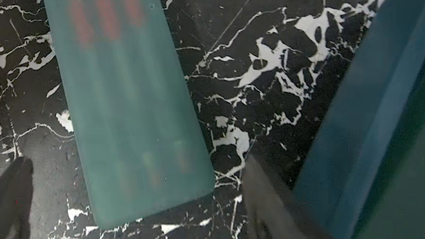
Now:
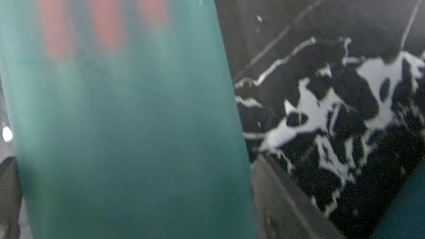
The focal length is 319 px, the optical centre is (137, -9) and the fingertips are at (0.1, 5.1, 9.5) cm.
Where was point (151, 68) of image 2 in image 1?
[134, 44]
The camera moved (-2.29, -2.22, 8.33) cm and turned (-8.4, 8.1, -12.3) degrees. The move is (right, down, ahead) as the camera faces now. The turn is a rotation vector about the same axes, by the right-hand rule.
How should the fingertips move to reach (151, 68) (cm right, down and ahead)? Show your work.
Match in image 1: (134, 44)
Lens distortion: small
Without the rotation = (134, 44) rotated by (8.4, -8.1, 12.3) degrees = (83, -9)
Parallax in y = -9 − 68 = -77 px
Pixels from centre = -9 − (-9) = 0 px
Depth = (focal length × move down − pixels from centre × move ahead) ÷ parallax = (319 × (-2.22) − 0 × 8.33) ÷ (-77) = (-708.18 − 0) ÷ (-77) = -708.18 ÷ (-77) = 9.2 cm
Right of the camera = (x − centre x) × depth ÷ focal length = (151 − 137) × 9.2 ÷ 319 = 0.4 cm
Down from the camera = (y − centre y) × depth ÷ focal length = (68 − (-9)) × 9.2 ÷ 319 = 2.2 cm
From the fingertips = (right, down, depth) − fingertips = (0.4, 2.2, 9.2) − (0.1, 5.1, 9.5) = (0.3, -2.9, -0.3) cm
Would the fingertips close on that exact spot? no
